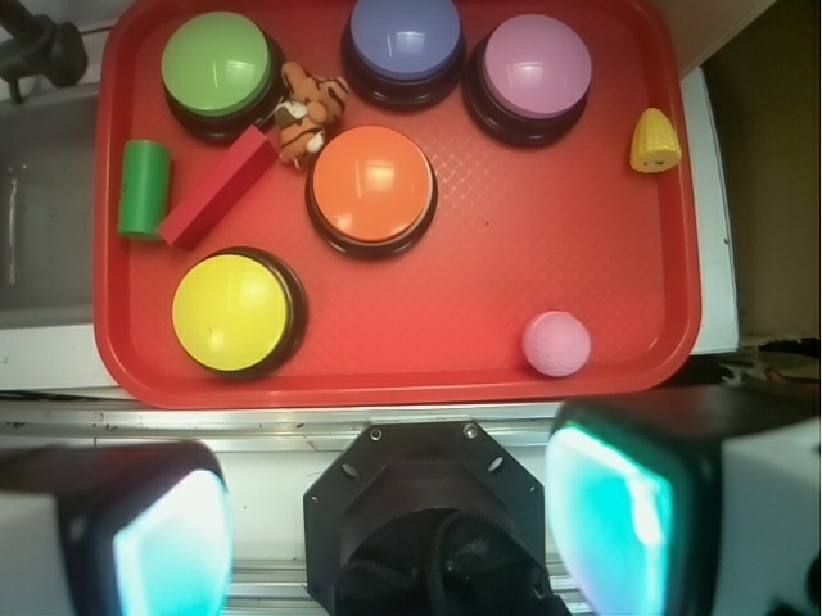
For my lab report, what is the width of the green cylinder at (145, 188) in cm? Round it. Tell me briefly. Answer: Close to 3 cm.
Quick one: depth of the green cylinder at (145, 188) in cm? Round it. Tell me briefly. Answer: 26 cm, roughly.
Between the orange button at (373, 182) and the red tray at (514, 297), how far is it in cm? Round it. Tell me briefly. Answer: Around 12 cm, point to point.
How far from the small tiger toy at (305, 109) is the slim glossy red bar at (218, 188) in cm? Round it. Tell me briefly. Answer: The distance is about 7 cm.
